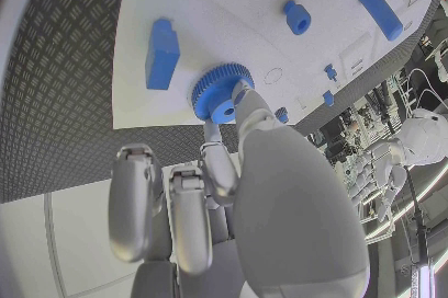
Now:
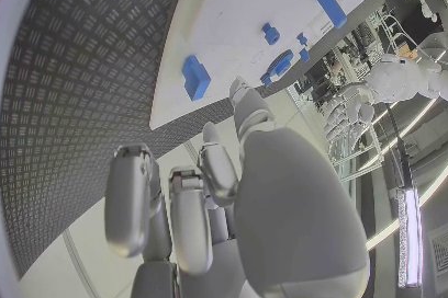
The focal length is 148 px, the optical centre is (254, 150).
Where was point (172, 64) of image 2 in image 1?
[133, 24]
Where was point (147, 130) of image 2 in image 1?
[112, 130]
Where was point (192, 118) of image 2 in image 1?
[180, 138]
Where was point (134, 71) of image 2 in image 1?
[82, 22]
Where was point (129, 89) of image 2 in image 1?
[76, 49]
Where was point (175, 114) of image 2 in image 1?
[149, 120]
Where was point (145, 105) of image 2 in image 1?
[103, 88]
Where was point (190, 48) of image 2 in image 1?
[160, 1]
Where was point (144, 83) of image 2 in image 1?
[97, 49]
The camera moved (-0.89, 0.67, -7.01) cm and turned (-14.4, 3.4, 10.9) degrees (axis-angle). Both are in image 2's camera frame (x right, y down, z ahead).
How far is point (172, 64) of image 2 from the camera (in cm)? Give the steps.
Same point in image 1: (133, 24)
Lens distortion: too large to triangulate
Estimated depth ≈ 10.4 cm
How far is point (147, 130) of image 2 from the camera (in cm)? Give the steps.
Same point in image 1: (112, 130)
Lens distortion: too large to triangulate
Estimated depth ≈ 16.3 cm
